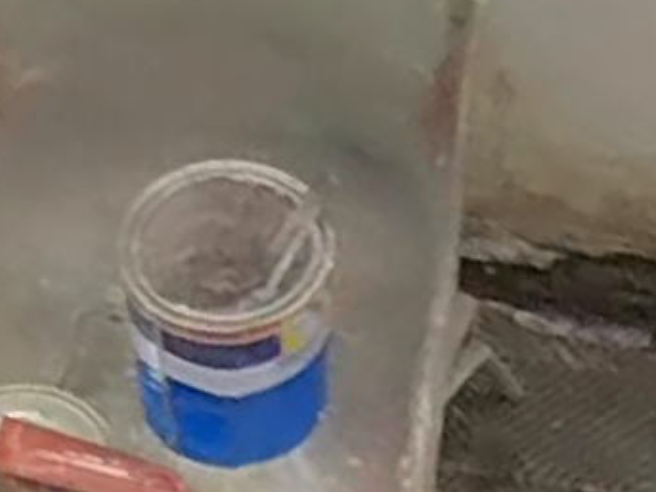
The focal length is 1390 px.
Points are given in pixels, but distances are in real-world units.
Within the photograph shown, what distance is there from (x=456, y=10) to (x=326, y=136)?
0.15 meters

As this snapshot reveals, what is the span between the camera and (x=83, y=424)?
117.2 centimetres

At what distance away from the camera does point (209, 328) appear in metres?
1.04

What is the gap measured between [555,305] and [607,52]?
49.1 cm

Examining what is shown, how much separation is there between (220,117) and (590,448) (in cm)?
70.7

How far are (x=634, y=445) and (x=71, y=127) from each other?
32.67 inches

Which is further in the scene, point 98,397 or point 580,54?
point 580,54

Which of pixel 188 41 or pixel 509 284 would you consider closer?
pixel 188 41

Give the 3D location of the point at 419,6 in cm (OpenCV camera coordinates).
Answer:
(7.4, -19.4, 114.8)

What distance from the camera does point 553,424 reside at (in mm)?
1675

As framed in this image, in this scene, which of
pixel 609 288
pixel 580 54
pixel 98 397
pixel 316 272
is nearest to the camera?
pixel 316 272

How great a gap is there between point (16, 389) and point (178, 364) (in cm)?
18.3

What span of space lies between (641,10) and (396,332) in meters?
0.55

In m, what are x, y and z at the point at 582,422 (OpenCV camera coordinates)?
(0.304, 0.212, 1.684)

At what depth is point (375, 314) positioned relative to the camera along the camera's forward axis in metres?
1.21

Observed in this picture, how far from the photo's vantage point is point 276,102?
46.89 inches

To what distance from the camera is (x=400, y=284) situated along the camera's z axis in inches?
47.26

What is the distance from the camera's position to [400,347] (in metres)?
1.20

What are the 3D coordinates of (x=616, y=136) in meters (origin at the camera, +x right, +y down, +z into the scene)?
(0.343, -0.129, 1.692)

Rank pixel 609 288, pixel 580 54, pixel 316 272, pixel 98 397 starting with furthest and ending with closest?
pixel 609 288 → pixel 580 54 → pixel 98 397 → pixel 316 272

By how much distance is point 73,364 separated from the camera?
1223 millimetres

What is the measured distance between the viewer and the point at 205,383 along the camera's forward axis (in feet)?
3.53

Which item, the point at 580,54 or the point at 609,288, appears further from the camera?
the point at 609,288
